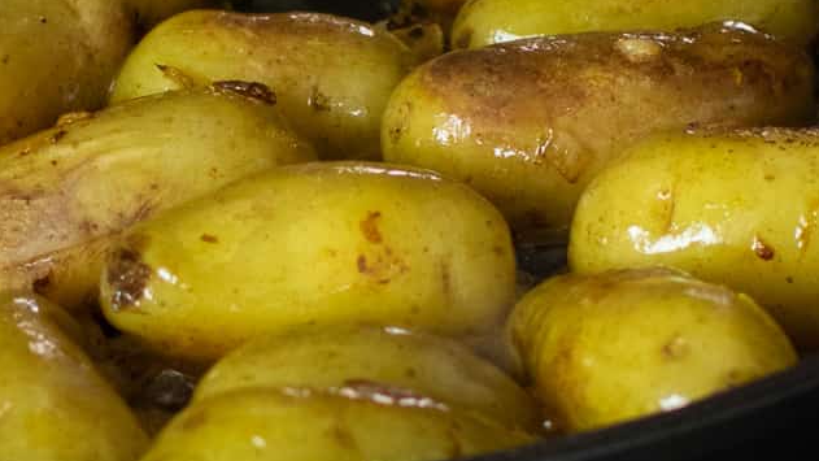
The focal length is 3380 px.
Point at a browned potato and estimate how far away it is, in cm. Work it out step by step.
Position in the image: (579, 109)
Edge pixels: (384, 144), (809, 62)
Size in the image = sqrt((809 - 384)^2 + (144 - 62)^2) = 433 px
True size ≈ 5.9 cm
Depth = focal length * true size / size in the image = 3380 * 5.9 / 433 = 46.1 cm
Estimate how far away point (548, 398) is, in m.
0.425
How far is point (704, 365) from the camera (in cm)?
40.9
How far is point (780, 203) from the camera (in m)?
0.437
